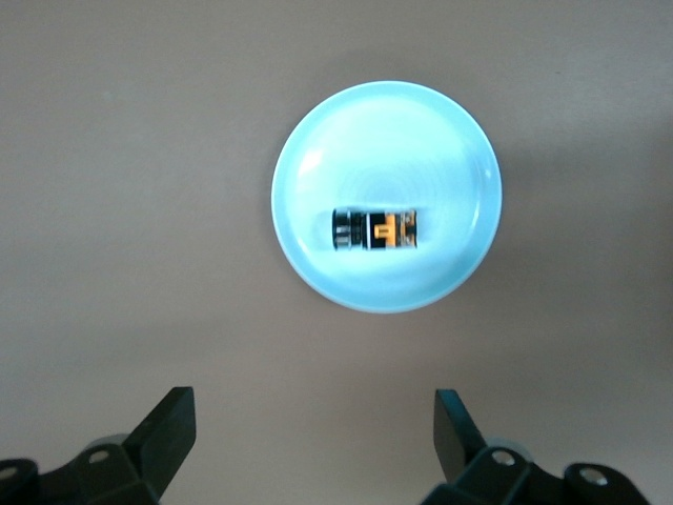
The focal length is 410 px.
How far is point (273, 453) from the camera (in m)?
0.40
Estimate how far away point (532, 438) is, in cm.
39.2
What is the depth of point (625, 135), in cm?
33.2
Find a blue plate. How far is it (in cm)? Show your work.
Position in the image: (389, 144)
Edges: (271, 196), (501, 196)
Apparent size = 501 - 271 = 230 px
True size ≈ 18.5 cm
Distance = focal length * true size / apparent size = 410 * 18.5 / 230 = 33.0 cm
